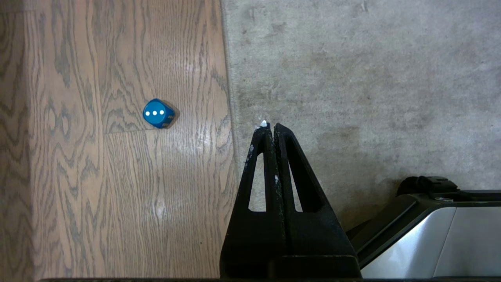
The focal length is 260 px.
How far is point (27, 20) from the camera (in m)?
0.573
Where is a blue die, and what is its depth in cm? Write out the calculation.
Location: (159, 114)
Edge pixels: (146, 105), (170, 122)
Apparent size = √((170 − 146)² + (122 − 105)²) = 29 px
True size ≈ 5.9 cm
Depth = focal length × true size / apparent size = 260 × 5.9 / 29 = 52.9 cm
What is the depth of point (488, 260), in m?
0.318
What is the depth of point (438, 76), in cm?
55.5
